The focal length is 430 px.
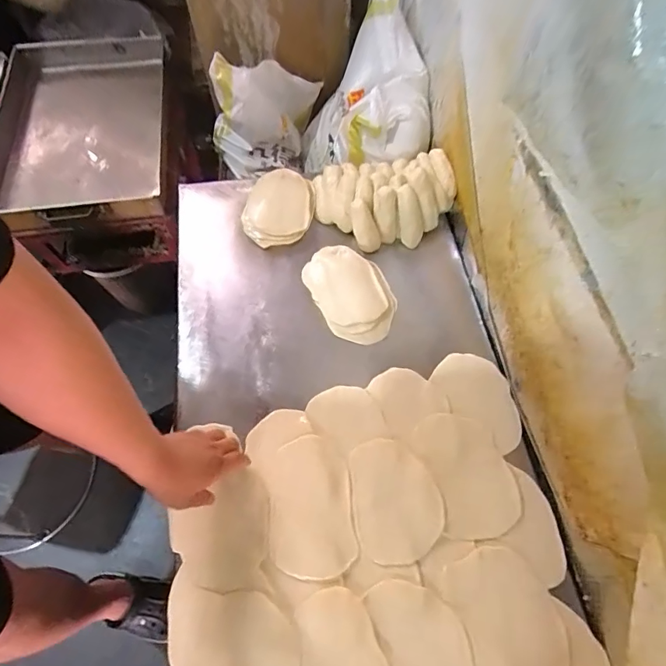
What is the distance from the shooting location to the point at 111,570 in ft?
3.737

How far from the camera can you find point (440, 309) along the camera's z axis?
88.7cm

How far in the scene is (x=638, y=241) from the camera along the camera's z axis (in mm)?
332

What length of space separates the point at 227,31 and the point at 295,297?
2.303 ft

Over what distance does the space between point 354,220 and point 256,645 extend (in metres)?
0.751

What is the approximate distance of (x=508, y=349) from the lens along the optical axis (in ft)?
2.613

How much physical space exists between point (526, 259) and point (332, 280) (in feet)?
1.163

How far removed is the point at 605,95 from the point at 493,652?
2.318 ft

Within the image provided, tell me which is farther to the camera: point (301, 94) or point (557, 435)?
point (301, 94)

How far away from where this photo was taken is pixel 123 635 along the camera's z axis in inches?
44.74

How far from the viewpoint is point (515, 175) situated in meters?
0.724

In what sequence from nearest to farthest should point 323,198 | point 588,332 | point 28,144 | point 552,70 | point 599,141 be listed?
point 599,141
point 552,70
point 588,332
point 323,198
point 28,144

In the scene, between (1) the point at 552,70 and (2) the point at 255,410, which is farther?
(2) the point at 255,410

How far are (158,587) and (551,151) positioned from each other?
48.99 inches

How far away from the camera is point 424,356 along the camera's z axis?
0.827 metres

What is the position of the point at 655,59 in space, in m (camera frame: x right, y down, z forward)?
(0.242, -0.205, 0.321)

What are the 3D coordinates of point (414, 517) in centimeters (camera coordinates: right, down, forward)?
(13.0, 29.4, 68.3)

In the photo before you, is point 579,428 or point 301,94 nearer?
point 579,428

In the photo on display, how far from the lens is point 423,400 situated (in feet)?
2.566

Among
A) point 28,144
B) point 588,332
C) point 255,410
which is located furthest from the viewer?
point 28,144

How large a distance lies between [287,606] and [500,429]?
435mm

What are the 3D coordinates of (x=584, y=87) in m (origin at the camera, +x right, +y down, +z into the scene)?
(0.223, -0.218, 0.381)

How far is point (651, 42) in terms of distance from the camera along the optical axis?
325 mm
